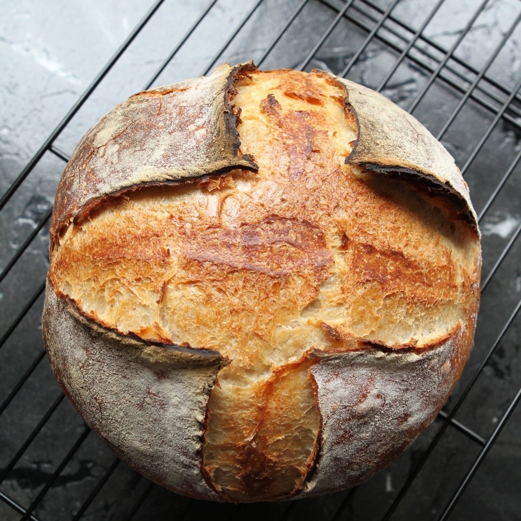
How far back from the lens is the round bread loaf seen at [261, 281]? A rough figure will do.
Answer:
16 inches
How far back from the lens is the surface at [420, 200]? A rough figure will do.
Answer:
17 inches
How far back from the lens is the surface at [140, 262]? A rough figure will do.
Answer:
16 inches
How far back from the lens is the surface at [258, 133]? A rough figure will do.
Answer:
17 inches
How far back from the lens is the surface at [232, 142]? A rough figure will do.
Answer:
16 inches
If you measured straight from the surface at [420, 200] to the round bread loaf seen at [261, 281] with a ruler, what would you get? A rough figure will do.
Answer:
4 inches
